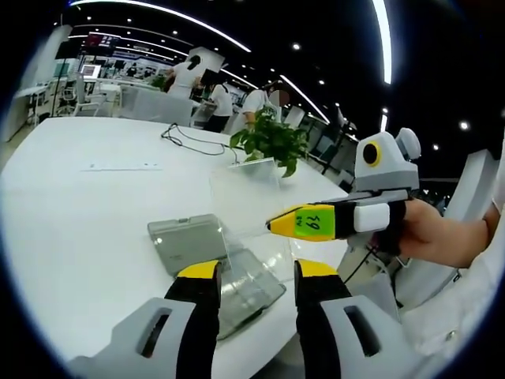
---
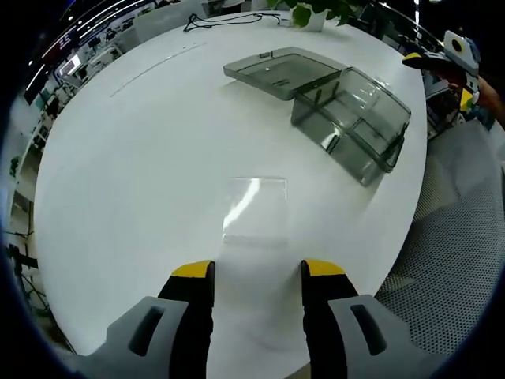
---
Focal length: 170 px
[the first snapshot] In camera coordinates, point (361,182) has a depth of 172 millimetres.
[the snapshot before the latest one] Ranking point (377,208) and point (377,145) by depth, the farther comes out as point (377,145).
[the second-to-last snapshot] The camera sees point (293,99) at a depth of 4809 millimetres.
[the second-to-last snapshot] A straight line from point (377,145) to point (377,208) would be 81 millimetres long.
